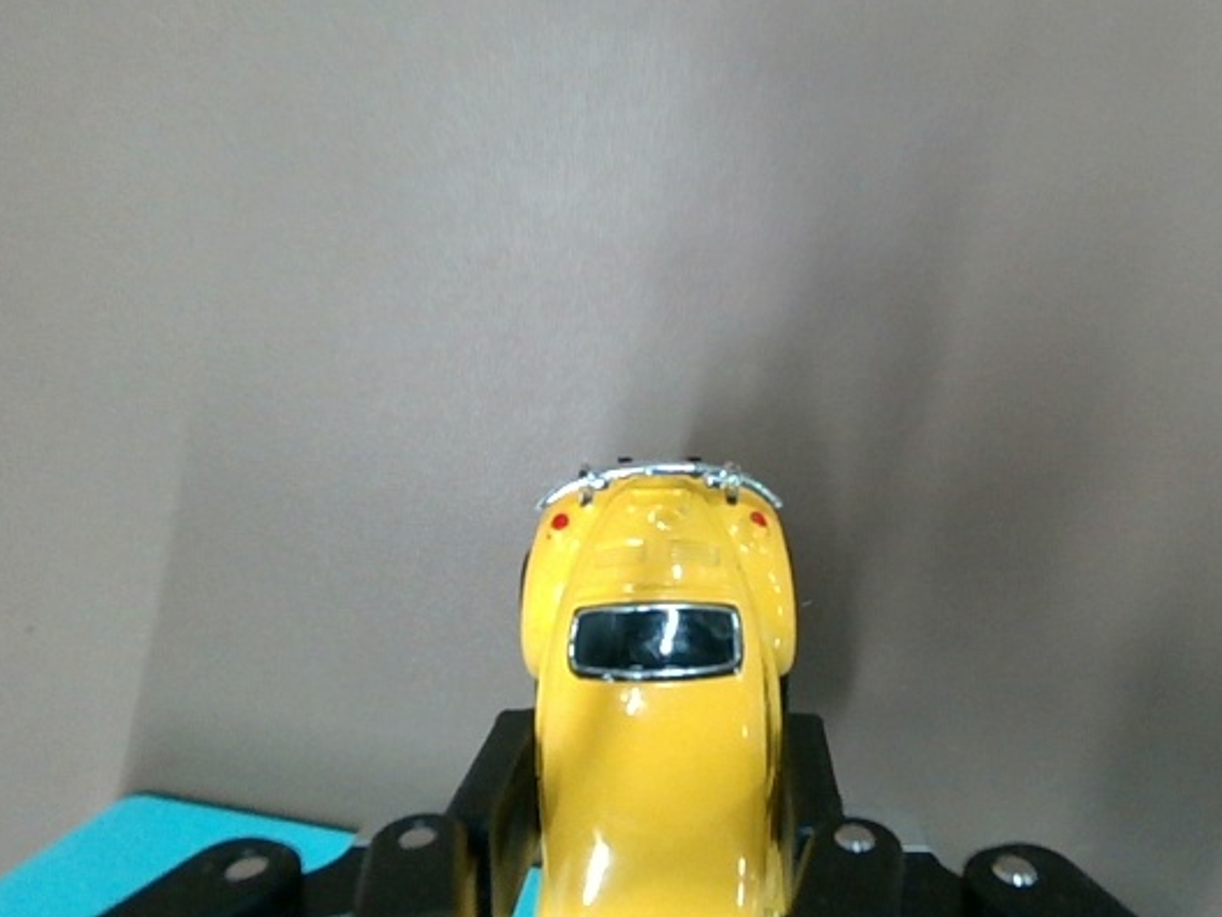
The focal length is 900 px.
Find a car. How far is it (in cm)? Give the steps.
Location: (658, 589)
Edge pixels: (535, 715), (781, 715)
Apparent size = 781 - 535 = 246 px
Real size: about 3.9 cm
Depth = focal length * real size / apparent size = 900 * 3.9 / 246 = 14.3 cm
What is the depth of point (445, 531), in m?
0.258
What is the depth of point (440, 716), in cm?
26.6
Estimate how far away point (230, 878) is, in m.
0.105
